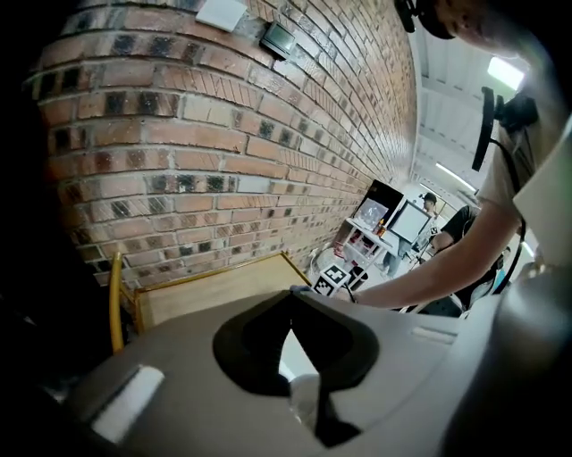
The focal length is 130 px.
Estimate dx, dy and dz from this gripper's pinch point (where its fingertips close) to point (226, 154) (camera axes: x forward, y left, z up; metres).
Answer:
(0.200, 0.171, 0.241)

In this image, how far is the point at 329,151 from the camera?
55.3 cm

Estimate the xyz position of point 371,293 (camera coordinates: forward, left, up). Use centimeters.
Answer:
(30.7, -21.9, -17.9)

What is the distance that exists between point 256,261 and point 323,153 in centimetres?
56.4

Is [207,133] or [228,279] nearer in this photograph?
[207,133]

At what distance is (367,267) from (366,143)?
116.0 cm

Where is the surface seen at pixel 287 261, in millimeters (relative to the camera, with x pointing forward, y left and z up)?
(654, 9, -171)

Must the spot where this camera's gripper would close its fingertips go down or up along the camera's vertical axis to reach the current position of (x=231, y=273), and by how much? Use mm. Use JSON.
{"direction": "down", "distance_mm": 131}

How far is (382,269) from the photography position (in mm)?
2132

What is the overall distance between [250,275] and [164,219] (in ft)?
1.189

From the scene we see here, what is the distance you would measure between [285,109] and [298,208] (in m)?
0.439

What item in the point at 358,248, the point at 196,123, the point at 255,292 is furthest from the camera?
the point at 358,248

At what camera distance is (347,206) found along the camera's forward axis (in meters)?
1.143

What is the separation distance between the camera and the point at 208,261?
0.485m

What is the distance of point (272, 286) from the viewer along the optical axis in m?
0.508

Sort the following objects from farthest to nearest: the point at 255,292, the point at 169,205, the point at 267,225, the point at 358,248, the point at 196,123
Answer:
1. the point at 358,248
2. the point at 267,225
3. the point at 255,292
4. the point at 169,205
5. the point at 196,123

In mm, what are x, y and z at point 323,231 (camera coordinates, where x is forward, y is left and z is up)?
(1108, -283, -43)

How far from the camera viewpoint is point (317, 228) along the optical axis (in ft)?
3.263

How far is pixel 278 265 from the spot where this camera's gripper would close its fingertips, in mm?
521

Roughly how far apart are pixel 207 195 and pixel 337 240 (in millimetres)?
1443

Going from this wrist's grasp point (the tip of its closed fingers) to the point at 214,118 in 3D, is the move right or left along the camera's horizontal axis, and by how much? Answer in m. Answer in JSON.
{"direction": "left", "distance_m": 0.178}

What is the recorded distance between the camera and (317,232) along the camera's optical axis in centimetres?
103.4

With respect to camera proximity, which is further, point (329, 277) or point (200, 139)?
point (329, 277)

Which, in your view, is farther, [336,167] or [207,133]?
[336,167]

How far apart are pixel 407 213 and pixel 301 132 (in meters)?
1.730

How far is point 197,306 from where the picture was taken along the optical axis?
0.337 metres

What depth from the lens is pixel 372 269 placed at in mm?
2123
